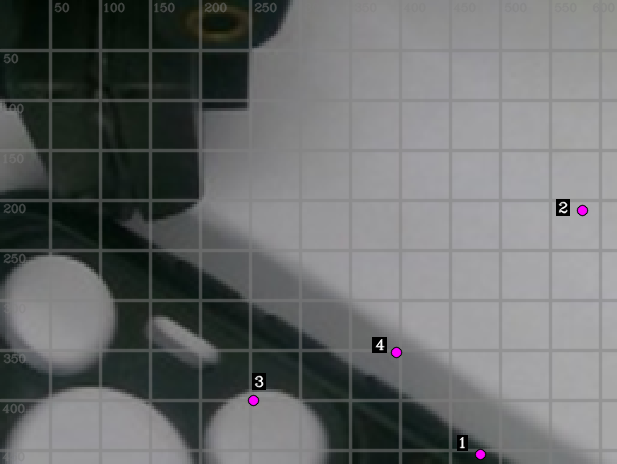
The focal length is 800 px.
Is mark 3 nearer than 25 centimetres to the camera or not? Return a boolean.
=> True
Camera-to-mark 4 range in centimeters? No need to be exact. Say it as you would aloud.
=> Twelve centimetres
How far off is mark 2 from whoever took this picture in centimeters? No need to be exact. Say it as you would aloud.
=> Eleven centimetres
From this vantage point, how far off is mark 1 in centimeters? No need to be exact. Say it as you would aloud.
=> Eleven centimetres
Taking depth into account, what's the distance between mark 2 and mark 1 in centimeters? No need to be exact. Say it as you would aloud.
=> Four centimetres
